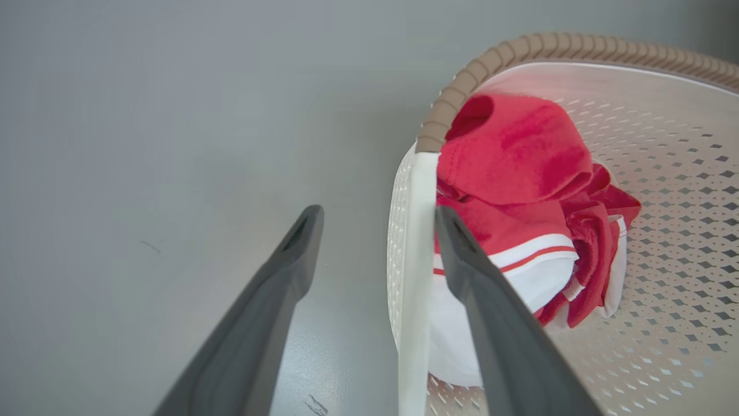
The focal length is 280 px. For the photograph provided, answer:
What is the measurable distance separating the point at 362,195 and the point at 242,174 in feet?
0.30

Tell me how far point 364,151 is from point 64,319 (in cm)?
25.3

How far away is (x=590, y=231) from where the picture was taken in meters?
0.19

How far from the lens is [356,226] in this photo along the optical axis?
22.3cm

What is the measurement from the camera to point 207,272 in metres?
0.20

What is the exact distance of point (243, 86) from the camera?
0.20 m

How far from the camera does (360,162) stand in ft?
0.73

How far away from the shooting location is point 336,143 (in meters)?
0.22

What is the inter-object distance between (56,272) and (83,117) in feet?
0.37

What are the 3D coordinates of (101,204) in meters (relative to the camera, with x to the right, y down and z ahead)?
(-0.190, 0.005, 0.192)

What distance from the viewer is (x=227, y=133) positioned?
20.5cm

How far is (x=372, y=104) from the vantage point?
0.720 ft

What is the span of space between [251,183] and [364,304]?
0.13 m

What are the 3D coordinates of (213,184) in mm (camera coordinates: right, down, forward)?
(-114, -11, 205)

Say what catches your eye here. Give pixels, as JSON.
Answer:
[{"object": "side handle", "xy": [437, 123]}]
